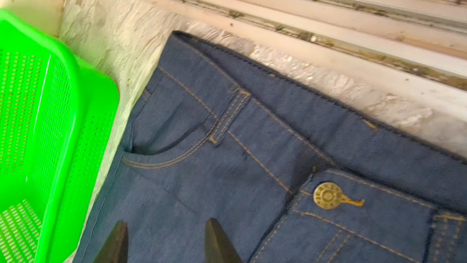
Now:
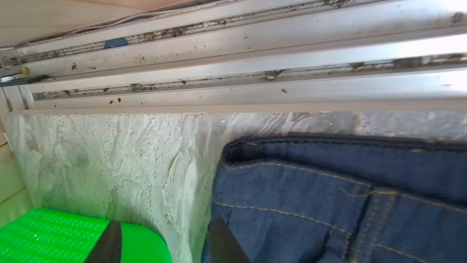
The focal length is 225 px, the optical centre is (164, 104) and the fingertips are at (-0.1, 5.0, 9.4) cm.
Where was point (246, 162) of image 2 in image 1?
[184, 45]
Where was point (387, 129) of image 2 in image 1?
[265, 60]
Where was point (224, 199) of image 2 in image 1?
[162, 64]
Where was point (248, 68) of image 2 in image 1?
[222, 4]
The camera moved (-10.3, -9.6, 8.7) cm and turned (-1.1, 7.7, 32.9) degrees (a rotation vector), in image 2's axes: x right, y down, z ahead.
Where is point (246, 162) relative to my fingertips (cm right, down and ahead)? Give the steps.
Match in image 1: (184, 45)
Lens distortion: small
With the camera's turn undone = (184, 45) rotated by (1.1, -7.7, -32.9) degrees = (118, 47)
Shift in x = 118 − 246 = -128 px
Pixels from centre = 118 − 164 = -46 px
Depth = (focal length × move right − pixels from centre × move ahead) ÷ shift = (225 × (-10.3) − (-46) × 8.7) ÷ (-128) = (-2317.5 − (-400.2)) ÷ (-128) = -1917.3 ÷ (-128) = 15.0 cm
Right of the camera ≈ 5.5 cm
Down from the camera ≈ 3.7 cm
Offset = (right, down, depth) − fingertips = (5.5, 3.7, 15.0) − (-0.1, 5.0, 9.4) = (5.6, -1.3, 5.6) cm
Between the fingers? no
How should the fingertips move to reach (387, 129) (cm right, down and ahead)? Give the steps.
Match in image 1: (265, 60)
Lens distortion: small
With the camera's turn undone = (265, 60) rotated by (1.1, -7.7, -32.9) degrees = (193, 20)
Shift in x = 193 − 387 = -194 px
Pixels from centre = 193 − 164 = 29 px
Depth = (focal length × move right − pixels from centre × move ahead) ÷ shift = (225 × (-10.3) − 29 × 8.7) ÷ (-194) = (-2317.5 − 252.3) ÷ (-194) = -2569.8 ÷ (-194) = 13.2 cm
Right of the camera = (x − centre x) × depth ÷ focal length = (387 − 164) × 13.2 ÷ 225 = 13.1 cm
Down from the camera = (y − centre y) × depth ÷ focal length = (129 − 104) × 13.2 ÷ 225 = 1.5 cm
Offset = (right, down, depth) − fingertips = (13.1, 1.5, 13.2) − (-0.1, 5.0, 9.4) = (13.2, -3.5, 3.8) cm
Between the fingers? no
